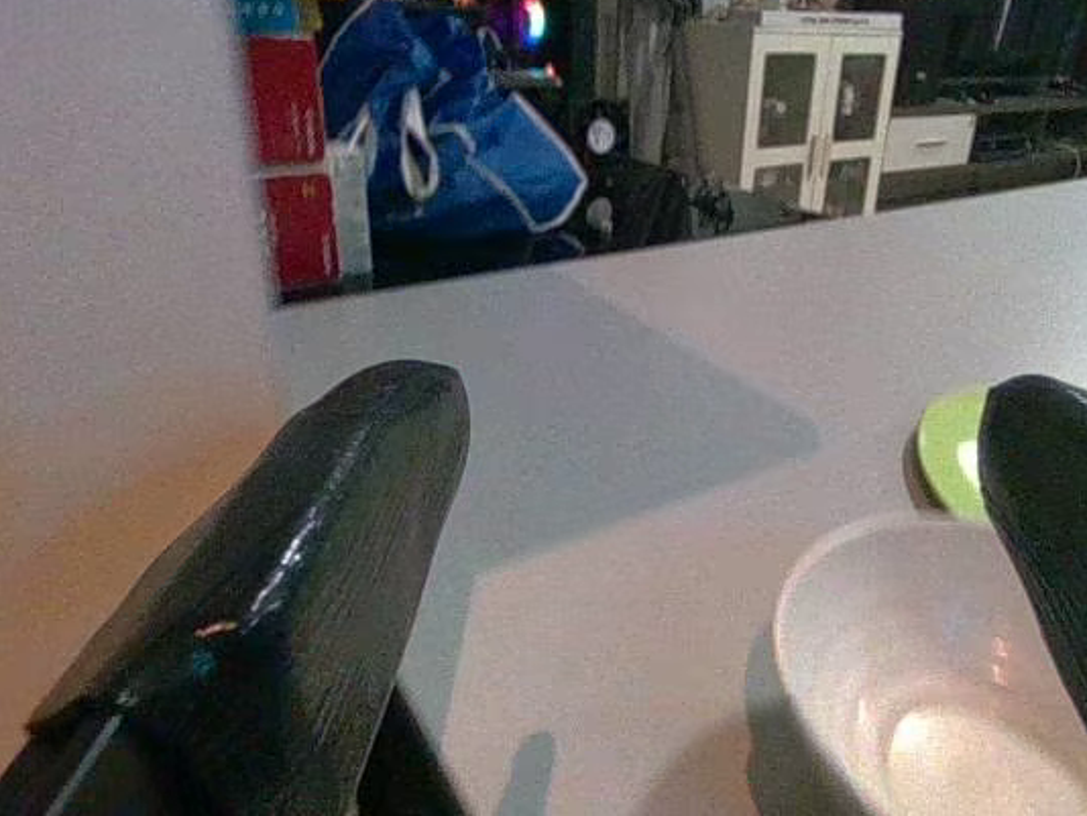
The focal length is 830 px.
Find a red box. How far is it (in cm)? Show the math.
Pixel: (279, 62)
Endpoints: (281, 36), (292, 162)
Size in the image = √((292 − 281)² + (162 − 36)²) = 126 px
Real size ≈ 10.2 cm
Distance = focal length × real size ÷ size in the image = 830 × 10.2 ÷ 126 = 67.2 cm
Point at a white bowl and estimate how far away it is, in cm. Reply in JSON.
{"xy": [919, 674], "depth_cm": 31.8}
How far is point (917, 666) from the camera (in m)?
0.319
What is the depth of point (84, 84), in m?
0.113
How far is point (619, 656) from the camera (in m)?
0.354
